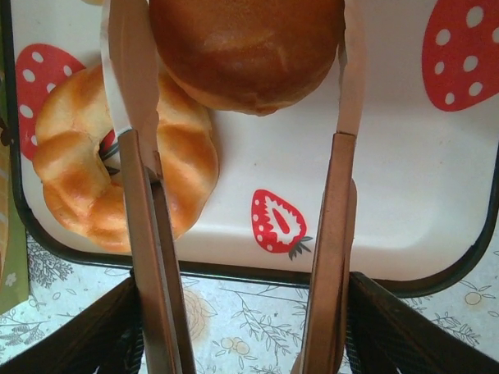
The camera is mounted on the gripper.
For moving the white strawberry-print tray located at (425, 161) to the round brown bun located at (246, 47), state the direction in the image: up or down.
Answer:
up
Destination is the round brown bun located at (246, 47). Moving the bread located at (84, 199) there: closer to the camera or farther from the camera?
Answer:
closer
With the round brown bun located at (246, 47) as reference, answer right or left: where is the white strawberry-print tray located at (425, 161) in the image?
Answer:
right
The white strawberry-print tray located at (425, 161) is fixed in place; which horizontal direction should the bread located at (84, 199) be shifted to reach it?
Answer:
right
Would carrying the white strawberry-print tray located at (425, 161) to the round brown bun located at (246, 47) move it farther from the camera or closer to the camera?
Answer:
closer
